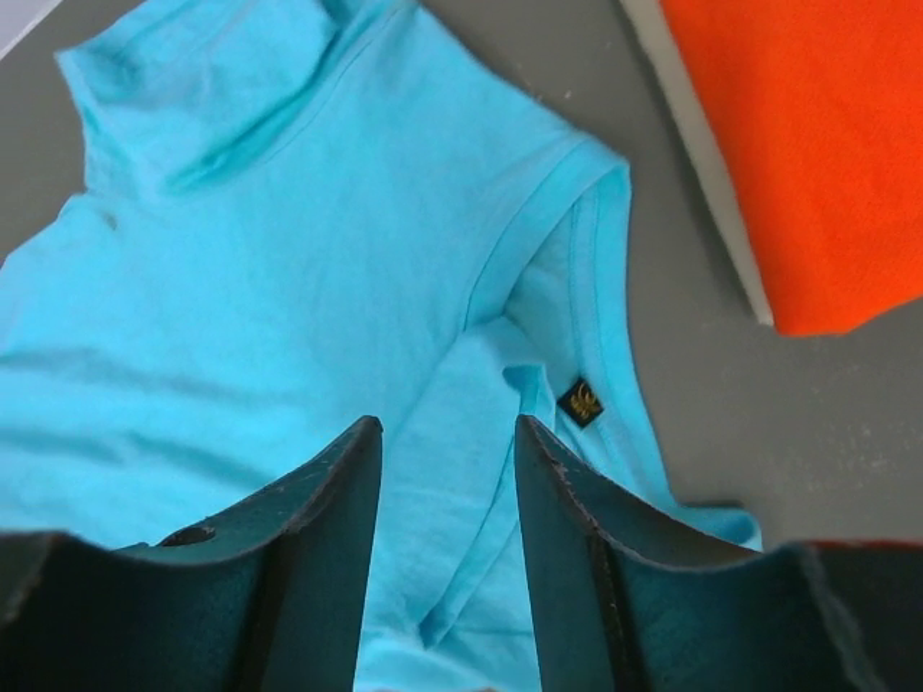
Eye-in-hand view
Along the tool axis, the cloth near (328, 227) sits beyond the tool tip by 0.144 m.
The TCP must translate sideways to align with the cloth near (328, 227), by 0.061 m left.
